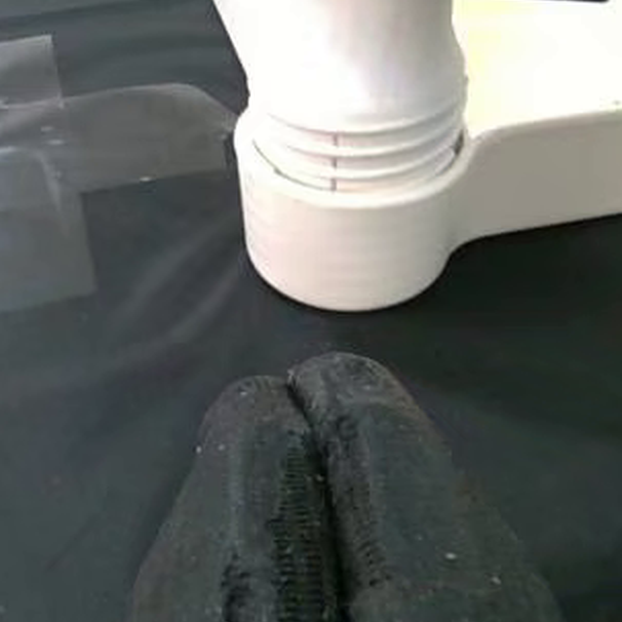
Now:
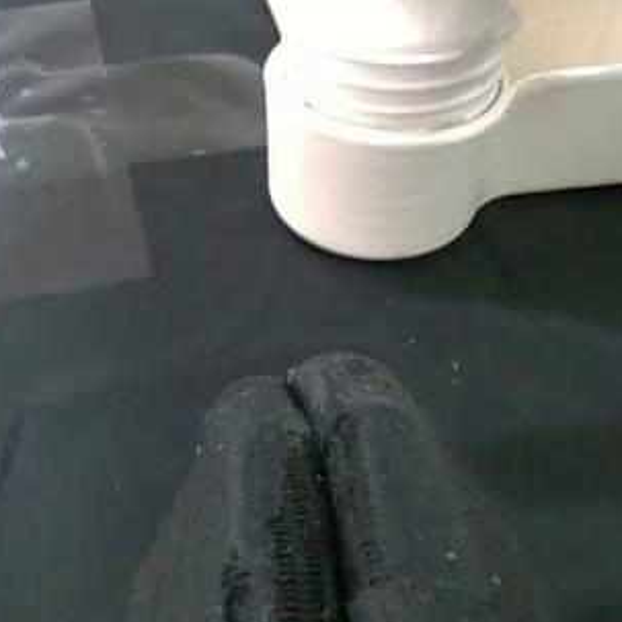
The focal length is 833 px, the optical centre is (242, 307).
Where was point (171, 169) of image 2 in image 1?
[120, 193]
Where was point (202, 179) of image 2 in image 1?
[148, 202]
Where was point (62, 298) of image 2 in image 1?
[15, 316]
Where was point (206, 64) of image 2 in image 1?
[157, 94]
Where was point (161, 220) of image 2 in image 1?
[108, 241]
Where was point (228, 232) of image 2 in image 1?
[169, 251]
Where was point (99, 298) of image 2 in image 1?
[48, 315]
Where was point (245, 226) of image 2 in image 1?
[185, 245]
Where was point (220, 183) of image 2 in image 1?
[164, 206]
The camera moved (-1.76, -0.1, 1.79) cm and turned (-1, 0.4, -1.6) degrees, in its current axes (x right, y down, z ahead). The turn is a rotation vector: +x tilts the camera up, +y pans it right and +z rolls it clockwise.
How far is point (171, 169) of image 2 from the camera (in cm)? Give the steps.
Same point in image 1: (120, 193)
Lens distortion: small
With the camera's turn undone = (120, 193) rotated by (1, -0.4, 1.6) degrees = (117, 175)
Shift in x = 117 - 171 = -54 px
Pixels from centre = 117 - 242 = -125 px
Depth = (focal length * move right - pixels from centre * move ahead) / shift = (833 * (-1.76) - (-125) * 1.79) / (-54) = (-1466.08 - (-223.75)) / (-54) = -1242.33 / (-54) = 23.0 cm
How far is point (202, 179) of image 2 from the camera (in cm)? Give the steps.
Same point in image 1: (148, 202)
Lens distortion: small
With the camera's turn undone = (148, 202) rotated by (1, -0.4, 1.6) degrees = (145, 184)
Shift in x = 145 - 202 = -57 px
Pixels from centre = 145 - 242 = -97 px
Depth = (focal length * move right - pixels from centre * move ahead) / shift = (833 * (-1.76) - (-97) * 1.79) / (-57) = (-1466.08 - (-173.63)) / (-57) = -1292.45 / (-57) = 22.7 cm
